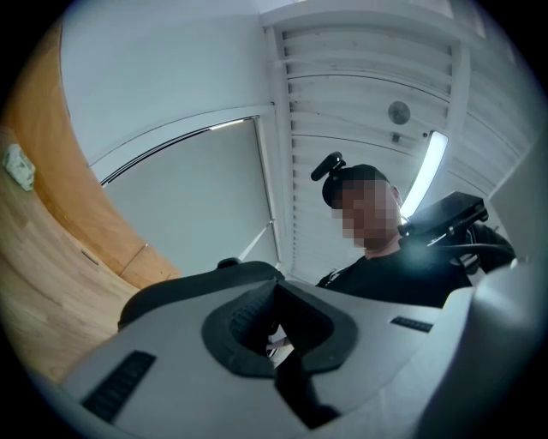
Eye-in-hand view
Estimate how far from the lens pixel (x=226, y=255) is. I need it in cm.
About 158.4 cm from the camera.
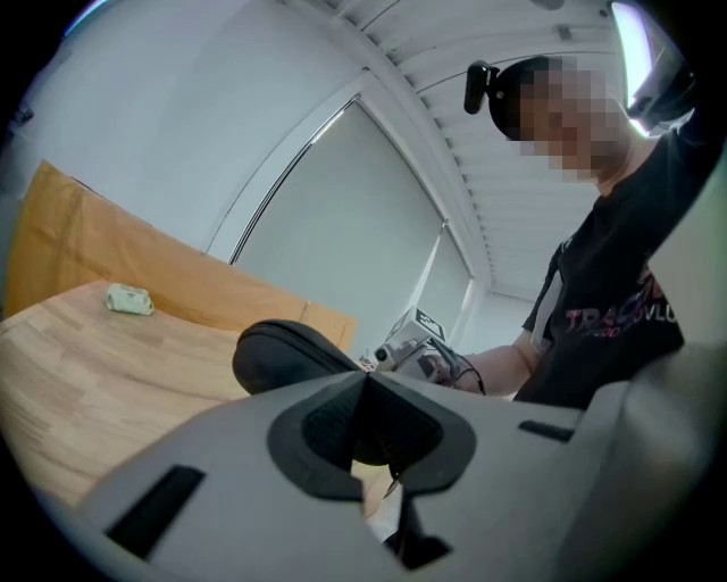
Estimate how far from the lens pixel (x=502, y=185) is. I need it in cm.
About 147.7 cm from the camera.
